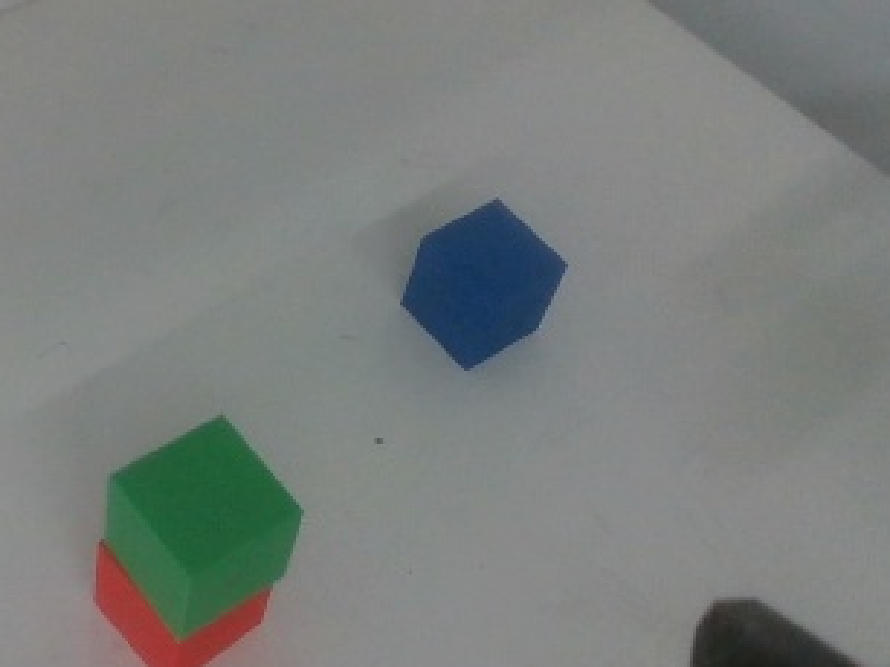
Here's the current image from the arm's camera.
1. From the camera's view, is it untrue that the green cube near (201,506) is not to the left of the blue cube near (491,268)?
yes
2. If you slide a card upward over the picture from the bottom, which of the blue cube near (491,268) or the green cube near (201,506) disappears sooner?
the green cube
3. When the green cube near (201,506) is dragged toward the photo's centre, which side of it leads, right or left?
right
